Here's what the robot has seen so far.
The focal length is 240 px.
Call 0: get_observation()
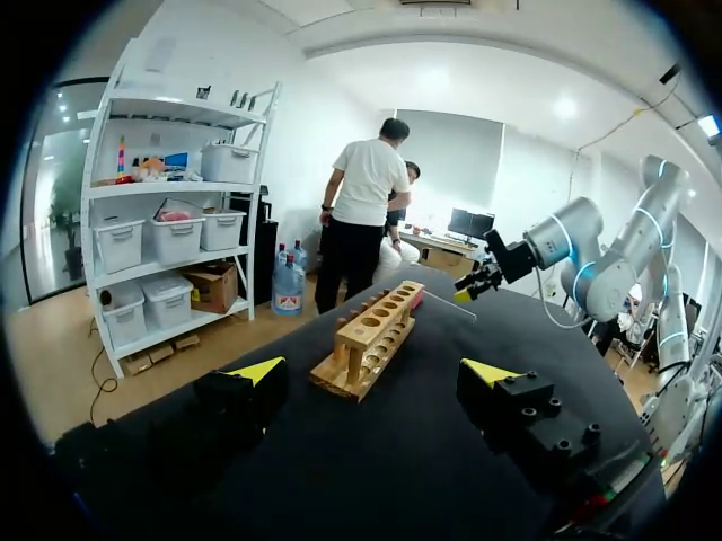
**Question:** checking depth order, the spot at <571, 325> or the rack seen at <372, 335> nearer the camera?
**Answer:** Between the spot at <571, 325> and the rack seen at <372, 335>, the lens is nearest to the rack seen at <372, 335>.

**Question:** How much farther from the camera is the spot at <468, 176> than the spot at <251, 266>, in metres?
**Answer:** The spot at <468, 176> sits deeper in the scene than the spot at <251, 266>, by 0.96 meters.

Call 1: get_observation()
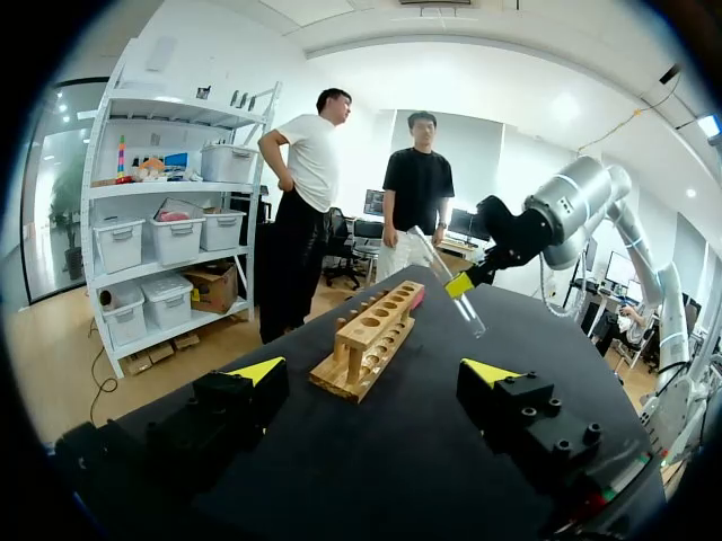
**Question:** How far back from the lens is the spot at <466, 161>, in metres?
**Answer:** The picture puts the spot at <466, 161> at a depth of 2.46 meters.

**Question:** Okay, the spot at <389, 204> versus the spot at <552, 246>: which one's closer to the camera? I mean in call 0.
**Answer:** In the depth comparison of the spot at <389, 204> and the spot at <552, 246>, the closer one is the spot at <552, 246>.

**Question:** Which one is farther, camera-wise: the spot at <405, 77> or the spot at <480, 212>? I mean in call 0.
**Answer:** For the spot at <405, 77> versus the spot at <480, 212>, the deeper object is the spot at <480, 212>.

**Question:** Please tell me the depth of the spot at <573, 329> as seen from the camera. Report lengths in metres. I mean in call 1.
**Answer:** The range from the camera to the spot at <573, 329> is 0.54 meters.

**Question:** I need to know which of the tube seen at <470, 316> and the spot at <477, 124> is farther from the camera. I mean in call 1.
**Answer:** Of the tube seen at <470, 316> and the spot at <477, 124>, the one farther from the camera is the spot at <477, 124>.

